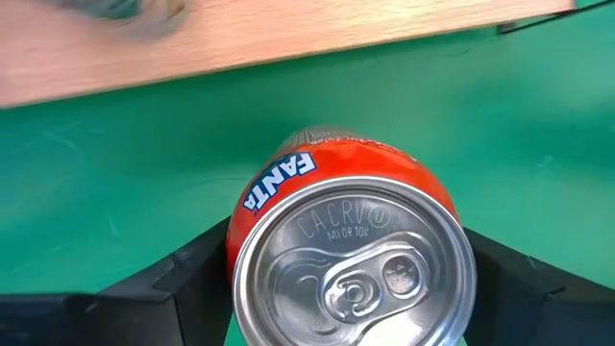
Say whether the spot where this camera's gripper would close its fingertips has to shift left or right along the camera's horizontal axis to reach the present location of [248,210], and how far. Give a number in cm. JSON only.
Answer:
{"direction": "left", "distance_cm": 2.4}

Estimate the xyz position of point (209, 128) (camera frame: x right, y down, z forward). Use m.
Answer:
(-0.065, -0.031, 0.201)

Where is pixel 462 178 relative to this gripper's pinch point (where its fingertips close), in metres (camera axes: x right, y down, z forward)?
(0.106, -0.017, 0.126)

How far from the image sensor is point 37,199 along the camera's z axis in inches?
7.64

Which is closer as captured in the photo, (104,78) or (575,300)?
(575,300)

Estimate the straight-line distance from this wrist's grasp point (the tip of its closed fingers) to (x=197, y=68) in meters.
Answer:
0.106

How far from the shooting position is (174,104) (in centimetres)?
19.5

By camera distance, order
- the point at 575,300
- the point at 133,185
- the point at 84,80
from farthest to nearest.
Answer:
the point at 133,185 → the point at 84,80 → the point at 575,300

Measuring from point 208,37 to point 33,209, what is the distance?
16.1 centimetres

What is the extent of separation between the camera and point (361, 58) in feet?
0.678

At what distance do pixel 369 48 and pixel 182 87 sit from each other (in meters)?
0.124

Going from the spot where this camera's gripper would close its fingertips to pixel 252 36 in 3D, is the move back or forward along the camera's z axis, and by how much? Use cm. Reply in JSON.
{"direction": "forward", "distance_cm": 4.2}

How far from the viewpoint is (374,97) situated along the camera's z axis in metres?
0.213

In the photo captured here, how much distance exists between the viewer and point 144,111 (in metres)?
0.193

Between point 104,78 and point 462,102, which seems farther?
point 462,102

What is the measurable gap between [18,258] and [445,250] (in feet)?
0.847

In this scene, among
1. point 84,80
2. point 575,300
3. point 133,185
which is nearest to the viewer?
point 575,300

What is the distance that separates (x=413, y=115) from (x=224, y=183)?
0.140m

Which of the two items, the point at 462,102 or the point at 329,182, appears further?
the point at 462,102

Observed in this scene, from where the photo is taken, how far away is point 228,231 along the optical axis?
0.273 feet

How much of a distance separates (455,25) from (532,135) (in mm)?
127

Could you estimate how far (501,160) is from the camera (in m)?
0.238

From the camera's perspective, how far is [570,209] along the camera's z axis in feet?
0.842

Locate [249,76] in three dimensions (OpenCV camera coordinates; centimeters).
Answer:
(-3.9, -6.4, 19.9)

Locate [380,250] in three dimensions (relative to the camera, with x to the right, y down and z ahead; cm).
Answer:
(1.5, 1.6, 6.7)

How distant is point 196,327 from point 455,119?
218 millimetres

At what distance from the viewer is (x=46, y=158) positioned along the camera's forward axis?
0.624 feet
